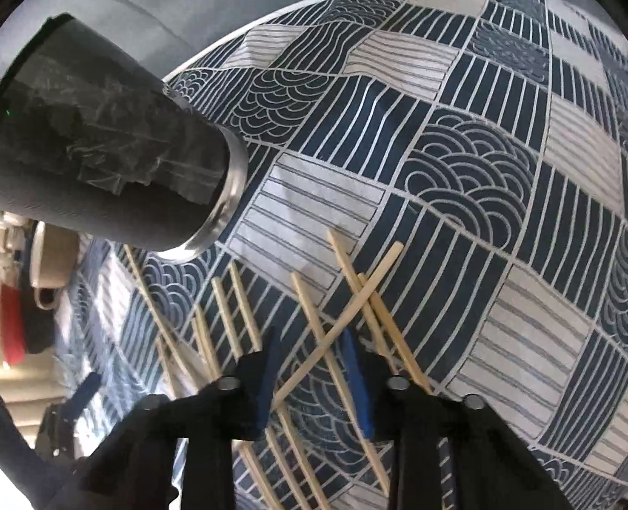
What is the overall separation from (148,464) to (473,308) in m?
0.140

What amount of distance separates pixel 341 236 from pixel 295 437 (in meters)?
0.118

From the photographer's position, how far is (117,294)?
204 millimetres

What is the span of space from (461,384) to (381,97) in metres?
0.173

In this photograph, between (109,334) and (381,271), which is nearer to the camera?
(381,271)

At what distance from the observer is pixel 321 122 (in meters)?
0.156

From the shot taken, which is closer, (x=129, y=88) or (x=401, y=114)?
(x=129, y=88)

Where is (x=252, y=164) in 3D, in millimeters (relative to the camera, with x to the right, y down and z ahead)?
(-42, -62, 169)

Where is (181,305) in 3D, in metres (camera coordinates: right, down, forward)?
(-0.095, 0.036, 0.169)

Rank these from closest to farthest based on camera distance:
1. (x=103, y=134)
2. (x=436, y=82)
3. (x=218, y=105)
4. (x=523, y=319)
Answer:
(x=103, y=134), (x=523, y=319), (x=436, y=82), (x=218, y=105)

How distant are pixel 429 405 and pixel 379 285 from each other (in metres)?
0.073

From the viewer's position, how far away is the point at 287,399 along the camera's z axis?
13.1 cm

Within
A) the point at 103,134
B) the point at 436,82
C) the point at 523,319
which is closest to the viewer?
the point at 103,134

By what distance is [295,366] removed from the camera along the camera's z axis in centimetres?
13.3

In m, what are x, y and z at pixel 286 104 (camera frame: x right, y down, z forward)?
(-0.020, -0.112, 0.170)

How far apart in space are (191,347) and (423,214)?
169 millimetres

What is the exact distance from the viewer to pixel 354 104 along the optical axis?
5.90 inches

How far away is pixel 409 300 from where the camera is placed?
0.396ft

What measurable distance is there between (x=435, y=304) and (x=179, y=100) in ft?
0.580

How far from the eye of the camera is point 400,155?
0.134m

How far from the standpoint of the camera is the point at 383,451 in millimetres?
108

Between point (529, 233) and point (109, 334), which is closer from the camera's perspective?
point (529, 233)

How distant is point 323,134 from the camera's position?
154 mm
